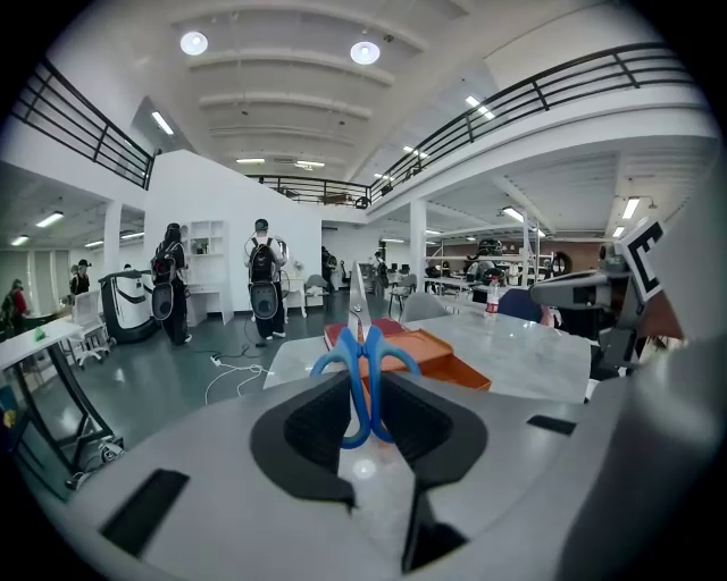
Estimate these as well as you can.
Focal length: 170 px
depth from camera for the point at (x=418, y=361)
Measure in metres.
I'd estimate 0.35 m.

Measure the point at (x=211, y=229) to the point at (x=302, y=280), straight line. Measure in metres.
Approximately 2.07 m.

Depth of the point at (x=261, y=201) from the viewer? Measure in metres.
The depth is 2.87 m.

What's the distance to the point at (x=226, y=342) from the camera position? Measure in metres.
The point at (x=226, y=342) sits about 1.92 m away.

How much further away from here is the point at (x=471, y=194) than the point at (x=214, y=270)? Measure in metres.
0.53 m behind.

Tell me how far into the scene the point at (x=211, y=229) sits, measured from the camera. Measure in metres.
I'd estimate 2.52 m.

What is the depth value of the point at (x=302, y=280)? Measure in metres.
I'd say 3.08 m.

